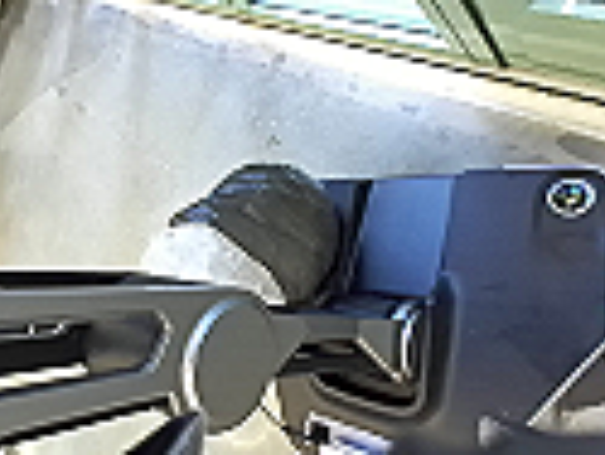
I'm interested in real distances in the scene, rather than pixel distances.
The vector from the point at (137, 31) to the point at (41, 171) has a length of one hundred two centimetres.
In terms of distance to the camera, between the point at (137, 31) and the point at (65, 84) the larger belongs to the point at (65, 84).
Taking depth into account, the point at (268, 84) and the point at (65, 84) are one hundred sixty-five centimetres apart.
The point at (462, 147) and the point at (220, 36) are one hundred five centimetres apart.
